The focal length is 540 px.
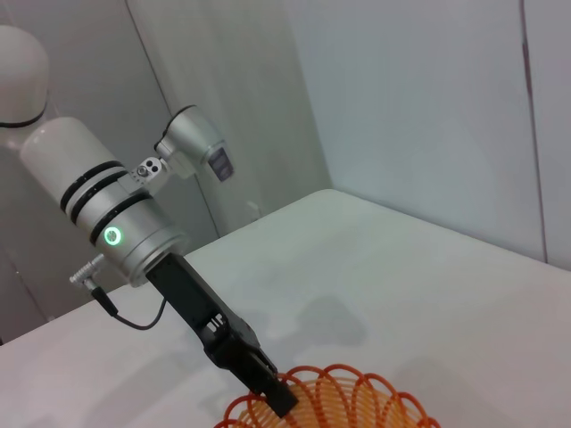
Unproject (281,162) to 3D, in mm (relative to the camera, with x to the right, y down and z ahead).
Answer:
(-23, -124, 1258)

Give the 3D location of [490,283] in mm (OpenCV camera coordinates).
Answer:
(208, 72, 569)

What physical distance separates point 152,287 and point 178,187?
1.043 meters

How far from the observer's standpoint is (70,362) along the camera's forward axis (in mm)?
637

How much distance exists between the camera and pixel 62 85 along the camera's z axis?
1539mm

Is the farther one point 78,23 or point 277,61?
point 78,23

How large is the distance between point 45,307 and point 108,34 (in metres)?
0.848

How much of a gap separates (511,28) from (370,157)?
309 millimetres

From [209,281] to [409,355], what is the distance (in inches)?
12.54

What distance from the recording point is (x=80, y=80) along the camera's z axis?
1.552 meters

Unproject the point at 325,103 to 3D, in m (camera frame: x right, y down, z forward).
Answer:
(0.050, -0.165, 0.798)

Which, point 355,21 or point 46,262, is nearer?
point 355,21

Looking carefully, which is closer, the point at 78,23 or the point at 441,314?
the point at 441,314

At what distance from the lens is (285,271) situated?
70.0cm

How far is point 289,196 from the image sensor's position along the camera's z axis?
130.3cm

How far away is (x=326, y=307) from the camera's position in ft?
1.983

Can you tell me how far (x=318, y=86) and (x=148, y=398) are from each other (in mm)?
483

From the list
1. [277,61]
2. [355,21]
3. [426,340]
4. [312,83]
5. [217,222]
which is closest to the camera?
[426,340]

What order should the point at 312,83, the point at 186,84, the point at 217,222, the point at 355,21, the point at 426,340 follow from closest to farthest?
the point at 426,340
the point at 355,21
the point at 312,83
the point at 186,84
the point at 217,222

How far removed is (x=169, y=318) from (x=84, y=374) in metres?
0.112

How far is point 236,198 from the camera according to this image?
62.65 inches

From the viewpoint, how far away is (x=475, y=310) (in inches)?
21.13

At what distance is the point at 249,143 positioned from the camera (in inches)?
53.13
